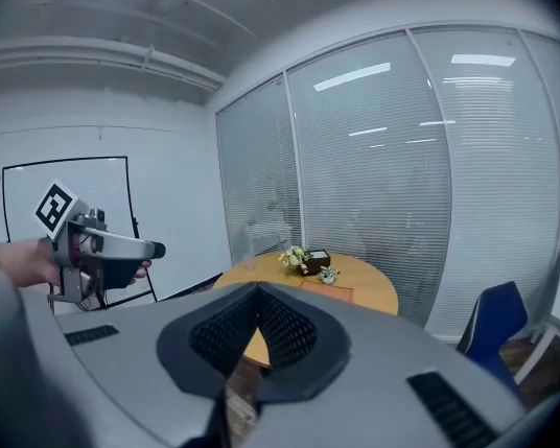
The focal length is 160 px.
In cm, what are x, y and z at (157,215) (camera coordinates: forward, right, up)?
(145.4, -135.4, 6.8)

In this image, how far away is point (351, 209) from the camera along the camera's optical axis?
113.8cm

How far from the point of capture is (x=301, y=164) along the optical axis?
1269mm

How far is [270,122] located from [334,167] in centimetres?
76.8

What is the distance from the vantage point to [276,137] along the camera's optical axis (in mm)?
1334

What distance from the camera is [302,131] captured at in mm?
1184

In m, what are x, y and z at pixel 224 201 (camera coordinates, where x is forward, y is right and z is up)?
(1.951, -0.724, 0.294)

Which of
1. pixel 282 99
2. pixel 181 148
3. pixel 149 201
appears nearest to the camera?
pixel 282 99

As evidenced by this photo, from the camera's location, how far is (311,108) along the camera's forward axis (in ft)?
3.560

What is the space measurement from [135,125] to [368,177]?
2352mm

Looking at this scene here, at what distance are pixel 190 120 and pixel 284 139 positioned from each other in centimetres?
141.5

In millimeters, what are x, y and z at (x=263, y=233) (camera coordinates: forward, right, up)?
(1680, -171, -102)

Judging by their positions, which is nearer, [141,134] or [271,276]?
[271,276]

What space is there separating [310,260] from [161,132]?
82.38 inches

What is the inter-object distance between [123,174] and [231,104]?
1419 mm

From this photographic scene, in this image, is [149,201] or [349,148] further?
[149,201]

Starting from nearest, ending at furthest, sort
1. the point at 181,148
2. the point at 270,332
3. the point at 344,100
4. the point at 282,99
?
the point at 270,332
the point at 344,100
the point at 282,99
the point at 181,148

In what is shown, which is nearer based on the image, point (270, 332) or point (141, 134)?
point (270, 332)

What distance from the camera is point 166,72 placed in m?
0.972

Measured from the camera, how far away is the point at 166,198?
152.3cm

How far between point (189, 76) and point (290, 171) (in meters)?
1.679

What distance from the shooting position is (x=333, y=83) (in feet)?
3.048

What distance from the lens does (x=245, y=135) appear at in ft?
5.005
